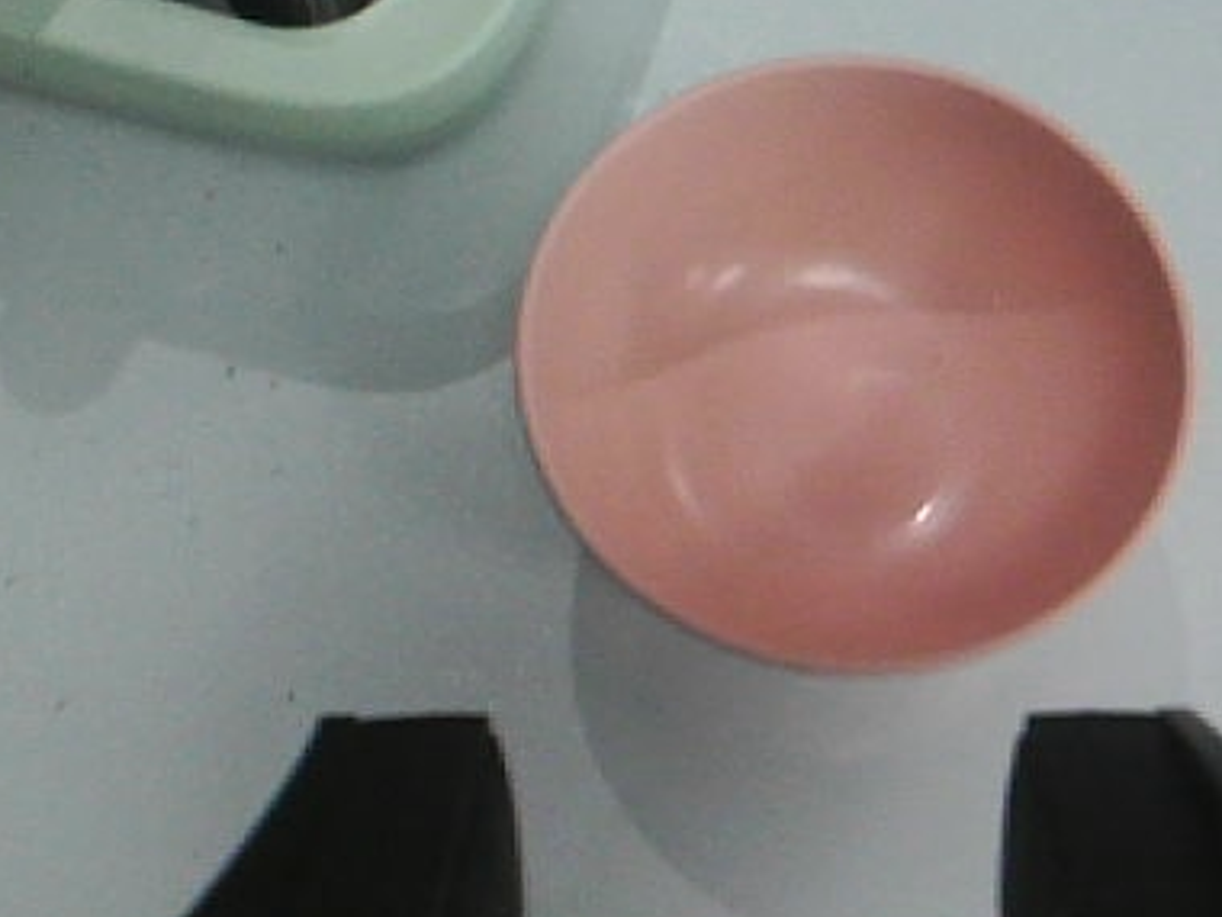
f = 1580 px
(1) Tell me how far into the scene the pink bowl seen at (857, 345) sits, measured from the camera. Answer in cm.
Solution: 36.3 cm
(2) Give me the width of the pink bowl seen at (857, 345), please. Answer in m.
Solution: 0.130 m
